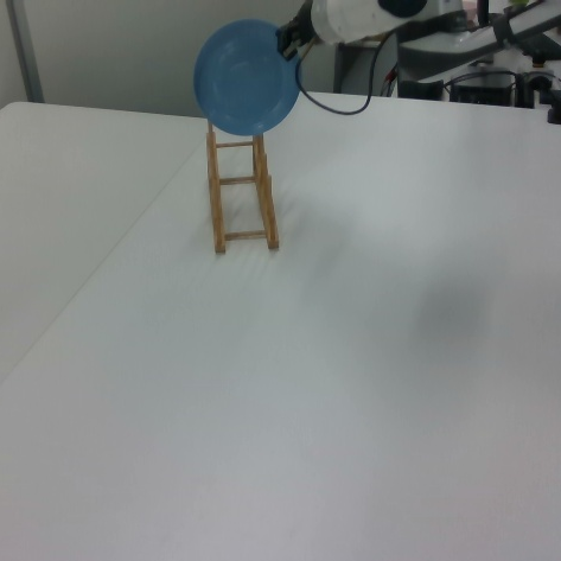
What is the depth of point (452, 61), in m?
1.020
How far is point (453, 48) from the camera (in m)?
1.014
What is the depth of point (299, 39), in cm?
116.5
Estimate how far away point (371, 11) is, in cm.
96.5
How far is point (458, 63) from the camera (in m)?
1.021
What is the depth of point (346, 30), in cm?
104.3
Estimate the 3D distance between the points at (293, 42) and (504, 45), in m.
0.336
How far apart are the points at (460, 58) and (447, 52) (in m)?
0.020
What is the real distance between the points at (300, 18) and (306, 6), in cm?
1.9
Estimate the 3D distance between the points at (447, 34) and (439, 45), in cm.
1.7
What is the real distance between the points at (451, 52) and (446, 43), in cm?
1.5
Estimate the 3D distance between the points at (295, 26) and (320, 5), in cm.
11.1
